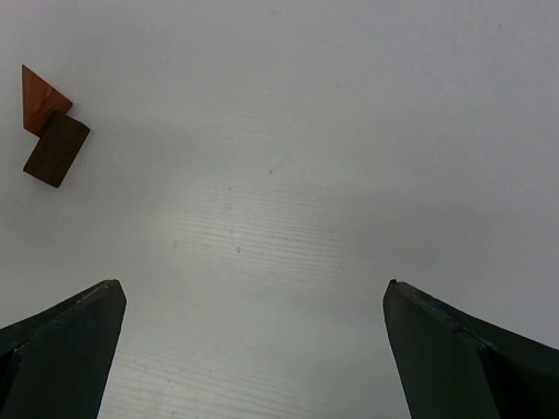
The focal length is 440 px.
**Question:** Does pixel (57,408) fall at a range of less than 2.9 inches from the camera? (yes/no)
**Answer:** no

**Question:** Does pixel (123,248) fall at a range of less than 33 inches from the camera? (yes/no)
**Answer:** yes

**Question:** Does pixel (526,85) fall at a range of less than 9 inches from the camera? (yes/no)
**Answer:** no

**Question:** Does pixel (118,76) fall at a range of less than 30 inches from the camera? (yes/no)
**Answer:** yes

